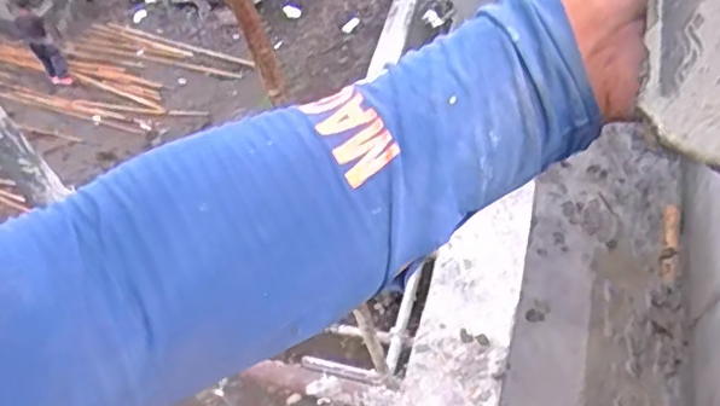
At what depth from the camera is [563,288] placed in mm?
1023

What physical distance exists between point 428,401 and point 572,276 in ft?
1.581

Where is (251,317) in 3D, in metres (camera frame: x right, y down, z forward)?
(-0.043, 0.046, 0.281)

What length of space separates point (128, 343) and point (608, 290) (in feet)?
2.892

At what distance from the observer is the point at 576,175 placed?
1.142m

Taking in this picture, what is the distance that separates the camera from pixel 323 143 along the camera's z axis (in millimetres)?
279

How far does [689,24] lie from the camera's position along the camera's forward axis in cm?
25.8

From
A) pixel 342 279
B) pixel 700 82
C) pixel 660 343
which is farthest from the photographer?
pixel 660 343

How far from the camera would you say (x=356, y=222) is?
28.0 centimetres

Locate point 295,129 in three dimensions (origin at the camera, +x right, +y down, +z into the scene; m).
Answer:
(-0.026, -0.029, 0.280)

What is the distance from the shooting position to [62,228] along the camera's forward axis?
257mm

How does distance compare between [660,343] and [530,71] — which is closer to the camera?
[530,71]

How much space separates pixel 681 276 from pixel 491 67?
0.840 m

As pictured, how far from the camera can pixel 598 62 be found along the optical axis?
11.80 inches

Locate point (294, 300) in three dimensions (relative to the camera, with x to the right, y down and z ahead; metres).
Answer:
(-0.027, 0.039, 0.284)

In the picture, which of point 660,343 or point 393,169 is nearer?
point 393,169

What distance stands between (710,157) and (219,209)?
0.178 m

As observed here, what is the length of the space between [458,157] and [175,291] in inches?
4.88

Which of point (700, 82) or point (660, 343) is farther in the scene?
point (660, 343)

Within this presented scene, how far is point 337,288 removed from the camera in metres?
0.287

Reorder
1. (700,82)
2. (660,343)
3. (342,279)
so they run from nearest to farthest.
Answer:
(700,82), (342,279), (660,343)

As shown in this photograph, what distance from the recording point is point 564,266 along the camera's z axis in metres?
1.047

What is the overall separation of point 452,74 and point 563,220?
0.855 metres
